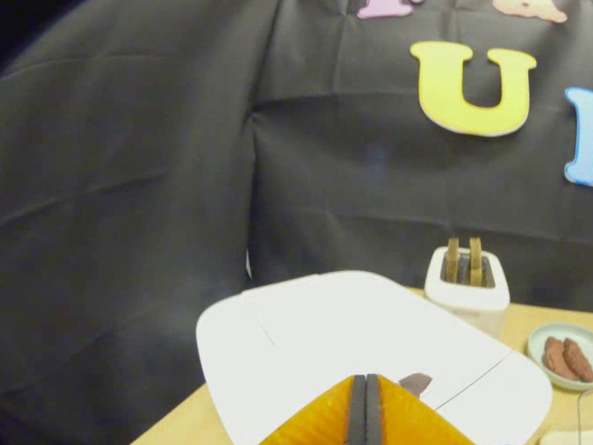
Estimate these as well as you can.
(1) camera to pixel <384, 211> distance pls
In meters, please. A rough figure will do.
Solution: Around 0.72 m
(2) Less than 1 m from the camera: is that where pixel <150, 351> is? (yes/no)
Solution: Yes
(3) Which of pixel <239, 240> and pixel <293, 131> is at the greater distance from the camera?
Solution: Pixel <239, 240>
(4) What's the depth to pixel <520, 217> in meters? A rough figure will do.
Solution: Around 0.53 m
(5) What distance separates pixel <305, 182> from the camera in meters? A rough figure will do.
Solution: Around 0.83 m
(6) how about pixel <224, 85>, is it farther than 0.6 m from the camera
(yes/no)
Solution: Yes
